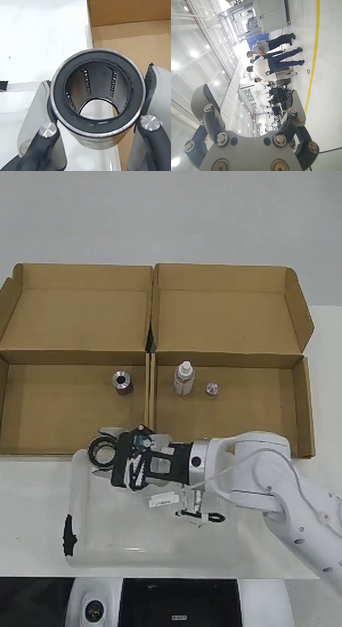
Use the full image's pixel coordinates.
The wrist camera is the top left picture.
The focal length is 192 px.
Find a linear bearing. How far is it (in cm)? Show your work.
Pixel: (96, 136)
Opposite edges: (66, 127), (131, 61)
Size in the image = √((131 - 66)² + (127 - 61)²) = 93 px
Real size ≈ 5.2 cm
Distance from the camera = focal length × real size / size in the image = 192 × 5.2 / 93 = 10.7 cm
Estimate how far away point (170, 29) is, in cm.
39.8
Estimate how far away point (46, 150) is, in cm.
8.0
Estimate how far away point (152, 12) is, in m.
0.388
